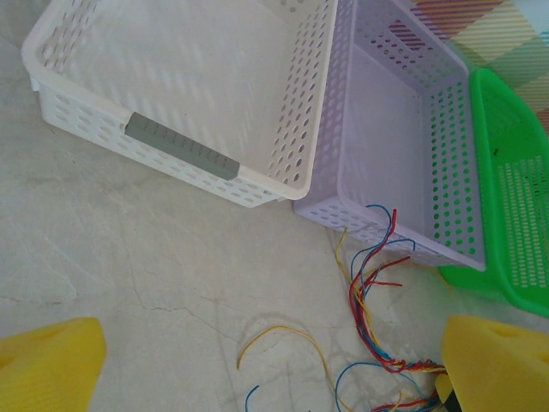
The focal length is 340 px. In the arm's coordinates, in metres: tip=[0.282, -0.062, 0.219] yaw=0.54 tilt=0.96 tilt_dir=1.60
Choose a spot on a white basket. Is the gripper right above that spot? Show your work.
White basket: at (227, 73)
Spot straight below the gripper: (117, 331)
Gap right in the picture ≈ 0.074 m
Gap up in the picture ≈ 0.260 m
Picture right, in the arm's axes = (cos(yaw), sin(yaw)) = (cos(0.54), sin(0.54)) = (0.858, 0.514)
Picture up, in the arm's axes = (-sin(yaw), cos(yaw)) = (-0.514, 0.858)
Move = gap right · picture right + gap up · picture up = 0.074 · (0.858, 0.514) + 0.260 · (-0.514, 0.858) = (-0.070, 0.261) m
Goal = tip + move = (0.282, -0.062) + (-0.070, 0.261) = (0.212, 0.199) m
Length of the move = √((-0.070)² + 0.261²) = 0.270 m
Lined up (within 0.02 m)? 0.270 ≥ 0.02, so no
